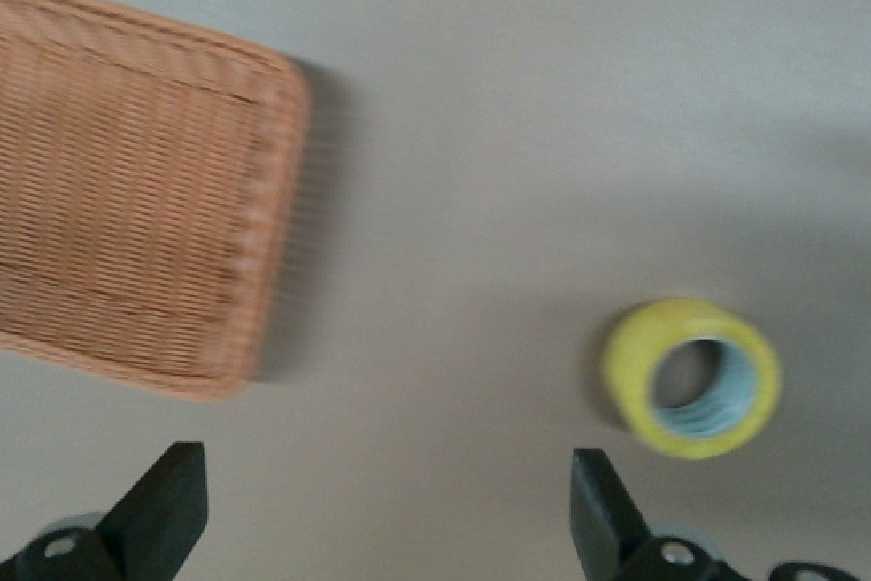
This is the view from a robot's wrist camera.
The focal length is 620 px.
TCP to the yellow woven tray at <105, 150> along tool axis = 30 centimetres.
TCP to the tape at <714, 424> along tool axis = 29 centimetres.
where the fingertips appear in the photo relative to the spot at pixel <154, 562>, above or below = Above.
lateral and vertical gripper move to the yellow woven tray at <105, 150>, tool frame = Left: 23 centimetres and up: 11 centimetres.
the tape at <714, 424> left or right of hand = Right.
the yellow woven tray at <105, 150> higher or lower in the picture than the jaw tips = Higher.
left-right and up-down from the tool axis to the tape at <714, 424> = Right: 22 centimetres and down: 10 centimetres.
